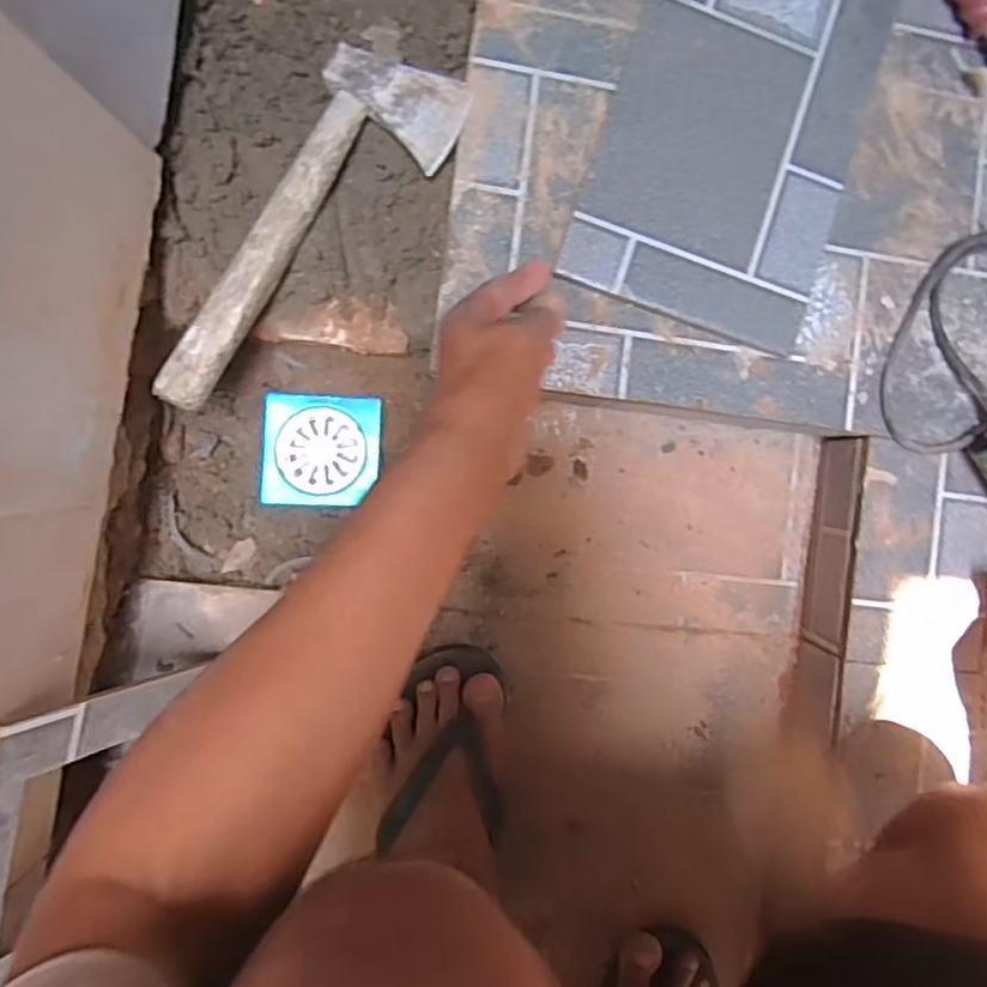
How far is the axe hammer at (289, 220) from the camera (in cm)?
52.6
